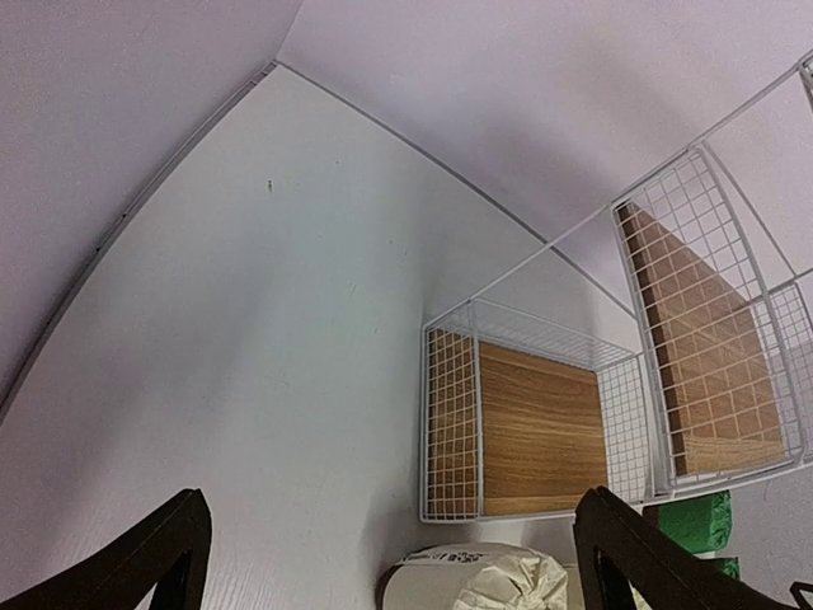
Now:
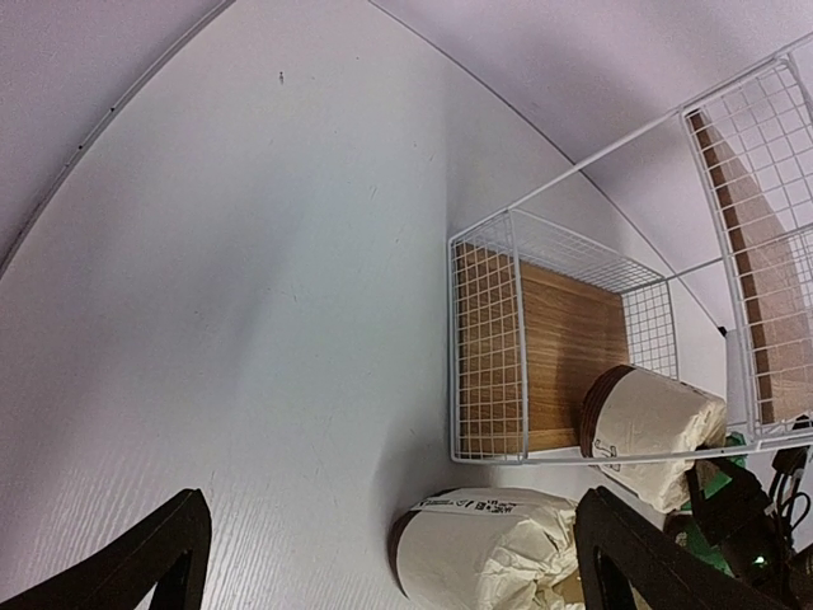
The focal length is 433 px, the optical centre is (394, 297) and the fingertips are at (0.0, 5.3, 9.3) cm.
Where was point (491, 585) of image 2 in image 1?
out of view
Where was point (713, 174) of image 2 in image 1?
[635, 259]
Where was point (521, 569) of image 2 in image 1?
[487, 608]
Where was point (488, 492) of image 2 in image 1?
[460, 546]
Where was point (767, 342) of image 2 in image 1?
[679, 403]
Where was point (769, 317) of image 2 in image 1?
[682, 380]
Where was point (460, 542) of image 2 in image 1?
[433, 588]
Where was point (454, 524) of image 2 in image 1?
[429, 574]
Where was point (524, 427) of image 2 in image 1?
[479, 489]
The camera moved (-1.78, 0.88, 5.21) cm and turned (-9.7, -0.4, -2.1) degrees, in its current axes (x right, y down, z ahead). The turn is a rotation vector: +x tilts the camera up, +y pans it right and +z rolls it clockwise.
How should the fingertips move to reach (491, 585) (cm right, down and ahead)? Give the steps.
In image 1: out of view, so can't triangulate
Estimated depth ≈ 20.5 cm
Right of the camera ≈ 5.5 cm
Down from the camera ≈ 16.4 cm
From the fingertips = (right, down, depth) - fingertips = (5.5, 16.4, 20.5) - (0.0, 5.3, 9.3) = (5.5, 11.1, 11.2) cm
Between the fingers? no
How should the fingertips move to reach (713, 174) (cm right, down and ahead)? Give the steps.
In image 1: (635, 259)
Lens distortion: too large to triangulate
Estimated depth ≈ 18.9 cm
Right of the camera ≈ 17.7 cm
Down from the camera ≈ -6.8 cm
From the fingertips = (right, down, depth) - fingertips = (17.7, -6.8, 18.9) - (0.0, 5.3, 9.3) = (17.7, -12.1, 9.6) cm
Between the fingers? no
